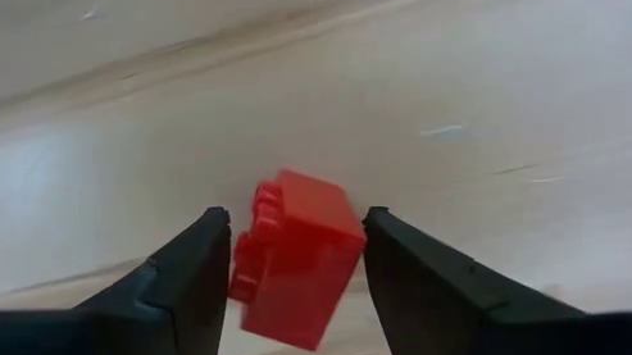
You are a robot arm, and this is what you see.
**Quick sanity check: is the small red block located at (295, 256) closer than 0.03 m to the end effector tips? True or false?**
true

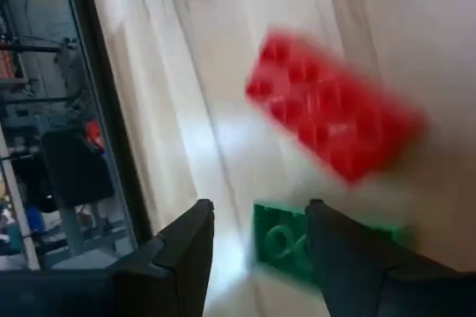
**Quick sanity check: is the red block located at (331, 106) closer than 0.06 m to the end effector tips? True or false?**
true

